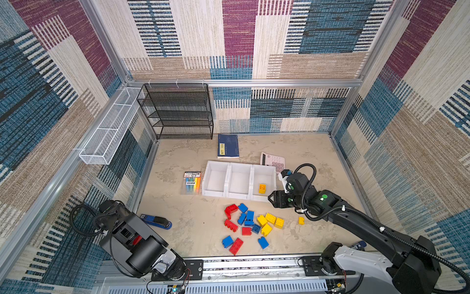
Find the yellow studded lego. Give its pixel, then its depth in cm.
(270, 217), 86.4 cm
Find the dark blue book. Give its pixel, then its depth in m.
(228, 144), 1.167 m
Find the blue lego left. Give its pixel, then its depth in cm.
(227, 242), 79.7 cm
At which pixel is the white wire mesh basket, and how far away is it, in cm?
(98, 149), 71.2 cm
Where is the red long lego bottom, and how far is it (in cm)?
(234, 249), 78.4 cm
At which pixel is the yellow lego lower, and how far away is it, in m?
(266, 230), 0.829 m
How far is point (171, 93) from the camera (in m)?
1.03
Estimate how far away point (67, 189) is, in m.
0.62
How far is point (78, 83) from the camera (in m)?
0.67
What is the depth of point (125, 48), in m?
0.83
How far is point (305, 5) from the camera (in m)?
0.72
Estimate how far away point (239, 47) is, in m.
0.84
